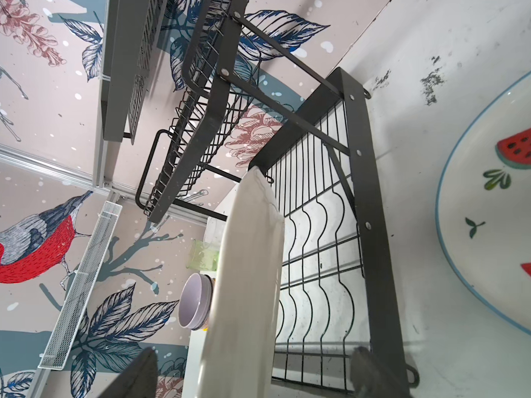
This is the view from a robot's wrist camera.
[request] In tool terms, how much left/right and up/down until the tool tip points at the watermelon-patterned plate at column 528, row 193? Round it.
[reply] Go 22 centimetres right and 1 centimetre up.
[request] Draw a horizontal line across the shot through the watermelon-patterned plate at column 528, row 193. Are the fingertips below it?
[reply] Yes.
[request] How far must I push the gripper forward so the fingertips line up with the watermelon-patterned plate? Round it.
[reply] That'd be 12 centimetres.
